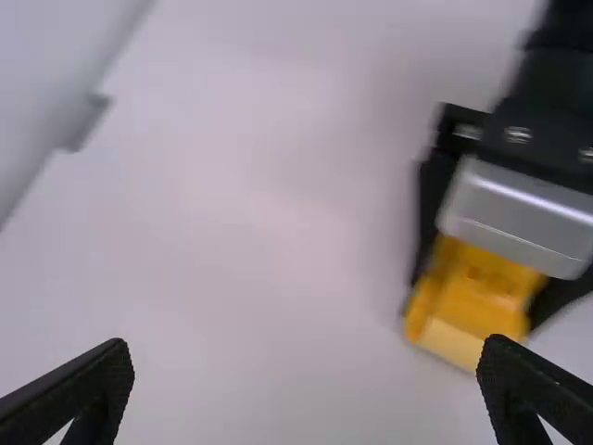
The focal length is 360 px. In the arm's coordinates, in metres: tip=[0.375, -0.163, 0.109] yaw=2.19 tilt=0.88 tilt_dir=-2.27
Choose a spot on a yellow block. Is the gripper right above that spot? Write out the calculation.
Yellow block: at (473, 296)
Spot straight below the gripper: (374, 366)
Error right in the image ≈ 0.058 m
Error up in the image ≈ 0.033 m
Image right, in the arm's axes = (cos(yaw), sin(yaw)) = (cos(2.19), sin(2.19)) = (-0.580, 0.814)
Image up, in the arm's axes = (-sin(yaw), cos(yaw)) = (-0.814, -0.580)
Move = error right × image right + error up × image up = 0.058 × (-0.580, 0.814) + 0.033 × (-0.814, -0.580) = (-0.061, 0.028) m
Target = tip + move = (0.375, -0.163) + (-0.061, 0.028) = (0.314, -0.135) m
Length of the move = √((-0.061)² + 0.028²) = 0.067 m
Lined up (within 0.02 m)? 0.067 ≥ 0.02, so no
